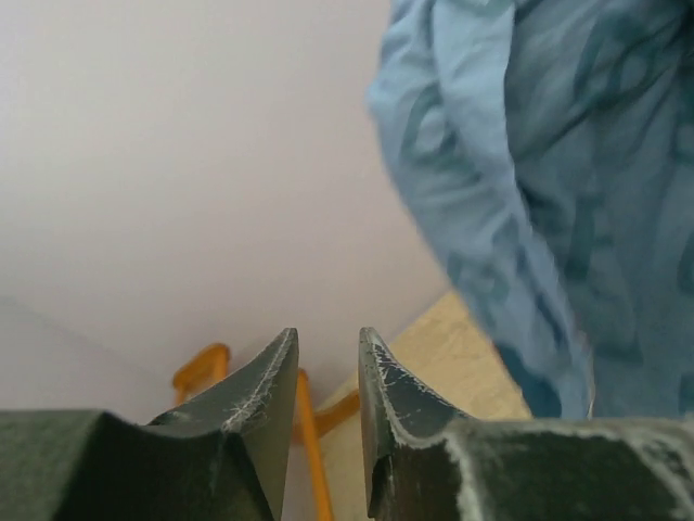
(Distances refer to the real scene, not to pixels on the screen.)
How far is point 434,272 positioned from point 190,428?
761mm

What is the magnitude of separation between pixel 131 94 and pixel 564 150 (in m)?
0.512

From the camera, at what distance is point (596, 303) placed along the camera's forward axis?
24.2cm

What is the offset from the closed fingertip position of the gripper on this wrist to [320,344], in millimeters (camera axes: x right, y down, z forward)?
(-52, 125, 644)

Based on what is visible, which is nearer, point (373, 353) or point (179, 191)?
point (373, 353)

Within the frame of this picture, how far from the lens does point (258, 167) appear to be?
1.999 ft

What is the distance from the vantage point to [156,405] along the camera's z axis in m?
0.633

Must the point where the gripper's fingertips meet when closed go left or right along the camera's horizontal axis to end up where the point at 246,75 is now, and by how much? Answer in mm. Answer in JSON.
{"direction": "left", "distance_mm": 131}

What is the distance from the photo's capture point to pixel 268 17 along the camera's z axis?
529mm

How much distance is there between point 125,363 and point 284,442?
2.141 ft

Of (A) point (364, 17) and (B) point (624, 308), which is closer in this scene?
(B) point (624, 308)

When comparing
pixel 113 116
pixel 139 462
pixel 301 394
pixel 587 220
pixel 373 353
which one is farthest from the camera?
pixel 301 394

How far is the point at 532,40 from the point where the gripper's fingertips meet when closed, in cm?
18.2

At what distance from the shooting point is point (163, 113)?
54.1cm

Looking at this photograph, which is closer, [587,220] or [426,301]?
[587,220]

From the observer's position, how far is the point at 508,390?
2.087 ft

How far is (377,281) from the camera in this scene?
769 millimetres

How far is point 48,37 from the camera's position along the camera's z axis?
471 mm

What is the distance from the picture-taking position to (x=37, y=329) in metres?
0.572

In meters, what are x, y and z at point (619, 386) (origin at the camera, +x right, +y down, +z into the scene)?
(0.166, 0.076, 0.259)

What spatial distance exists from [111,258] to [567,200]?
59.3cm

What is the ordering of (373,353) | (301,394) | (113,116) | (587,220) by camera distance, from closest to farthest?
(373,353)
(587,220)
(113,116)
(301,394)

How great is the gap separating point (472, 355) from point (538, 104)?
561 millimetres

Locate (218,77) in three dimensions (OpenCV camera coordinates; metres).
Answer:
(-0.174, -0.241, 0.542)

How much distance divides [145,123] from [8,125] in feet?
0.491

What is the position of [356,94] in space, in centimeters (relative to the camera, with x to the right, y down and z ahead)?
(0.5, -24.4, 60.6)

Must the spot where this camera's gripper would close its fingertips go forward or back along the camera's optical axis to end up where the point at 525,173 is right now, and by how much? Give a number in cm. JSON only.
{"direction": "forward", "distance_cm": 7.4}
